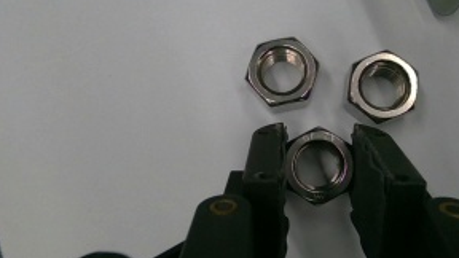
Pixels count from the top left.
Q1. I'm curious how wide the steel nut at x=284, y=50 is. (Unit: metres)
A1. Looks like 0.022 metres.

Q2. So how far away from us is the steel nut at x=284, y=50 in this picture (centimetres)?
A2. 10.5 centimetres or so.

